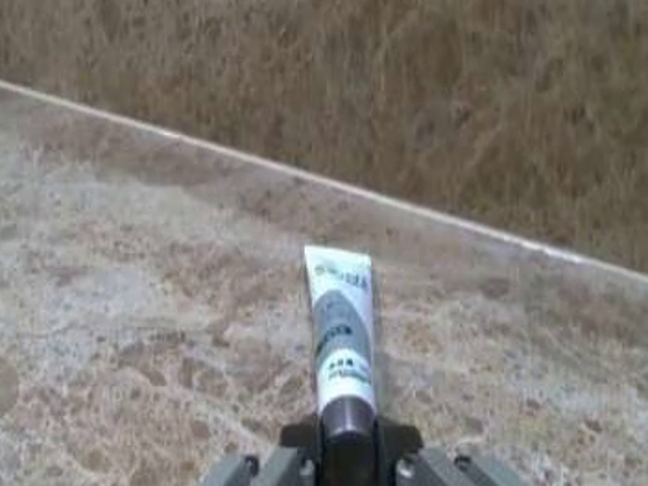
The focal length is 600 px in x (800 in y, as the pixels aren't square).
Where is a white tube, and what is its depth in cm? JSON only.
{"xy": [338, 274], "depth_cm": 27.3}
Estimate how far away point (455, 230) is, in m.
0.327
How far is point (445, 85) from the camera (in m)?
0.310
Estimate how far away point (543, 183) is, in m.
0.305
